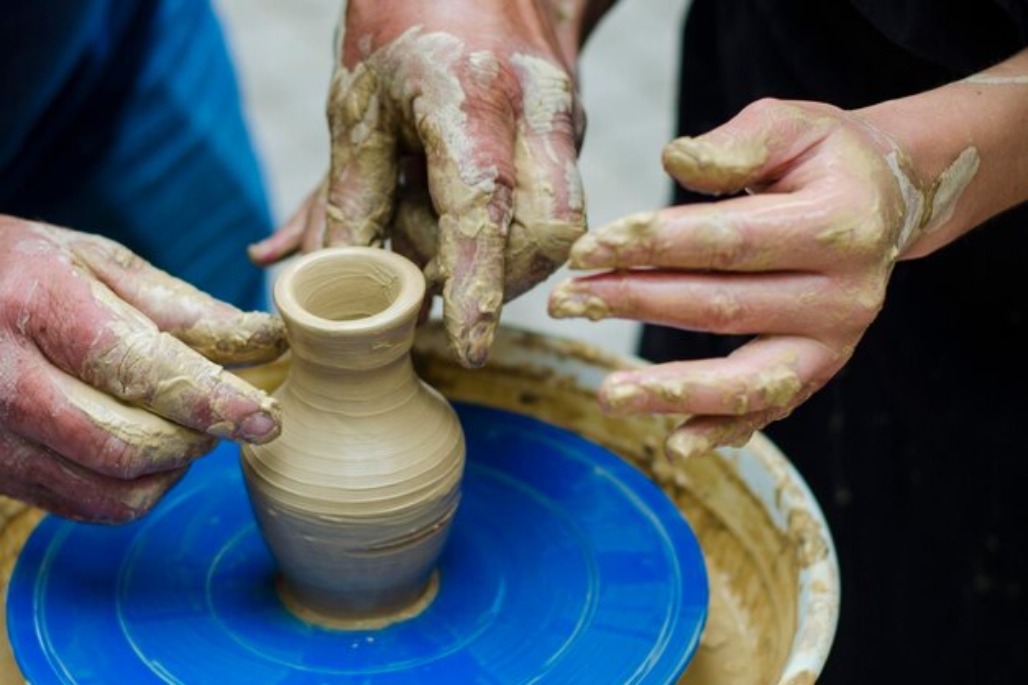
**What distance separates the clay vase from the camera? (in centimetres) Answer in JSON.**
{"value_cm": 63.8}

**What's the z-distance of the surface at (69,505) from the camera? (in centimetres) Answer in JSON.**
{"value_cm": 64.6}

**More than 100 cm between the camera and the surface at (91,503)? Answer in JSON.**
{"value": false}

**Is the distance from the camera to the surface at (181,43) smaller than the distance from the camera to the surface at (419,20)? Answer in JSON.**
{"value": false}

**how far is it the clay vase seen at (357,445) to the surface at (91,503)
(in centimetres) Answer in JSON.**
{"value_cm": 9.1}

